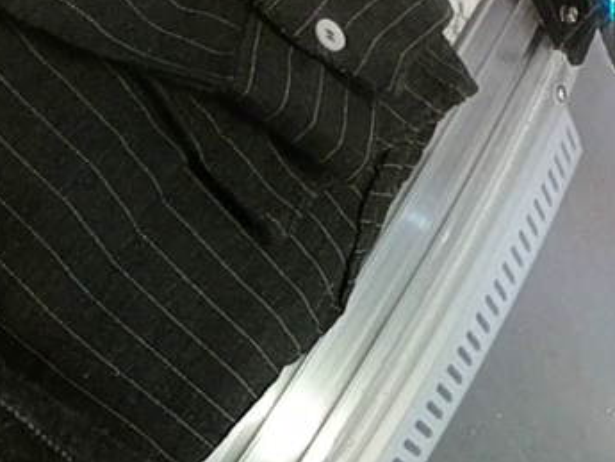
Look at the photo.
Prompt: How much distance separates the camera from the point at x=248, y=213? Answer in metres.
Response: 0.186 metres.

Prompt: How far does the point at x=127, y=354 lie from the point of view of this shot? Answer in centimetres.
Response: 16.5 centimetres.

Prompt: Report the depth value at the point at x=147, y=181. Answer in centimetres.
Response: 16.6 centimetres.

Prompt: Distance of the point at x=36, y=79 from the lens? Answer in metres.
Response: 0.144 metres.

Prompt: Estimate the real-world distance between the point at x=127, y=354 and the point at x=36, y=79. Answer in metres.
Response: 0.081 metres.

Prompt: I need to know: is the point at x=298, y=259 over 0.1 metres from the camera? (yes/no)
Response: Yes.

